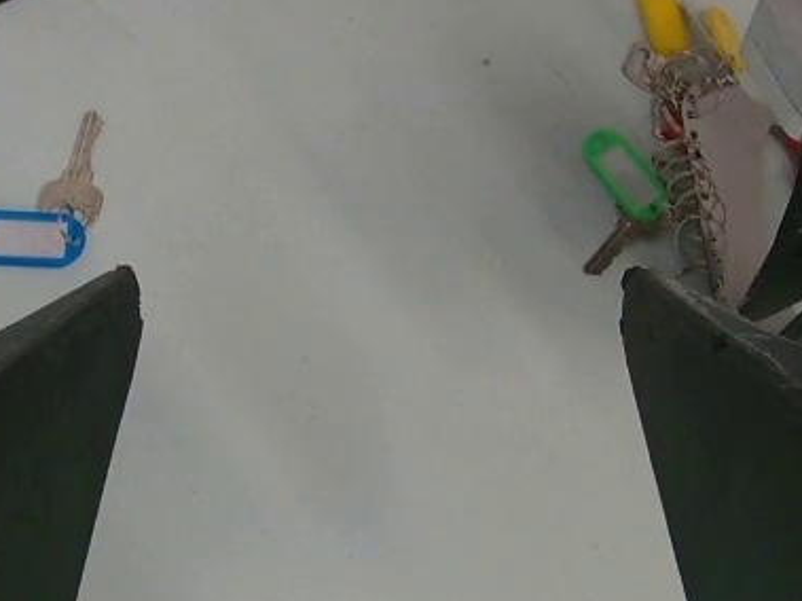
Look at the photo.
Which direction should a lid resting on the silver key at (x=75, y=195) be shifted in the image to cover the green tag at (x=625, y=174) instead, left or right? right
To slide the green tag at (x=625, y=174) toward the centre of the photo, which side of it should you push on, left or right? right
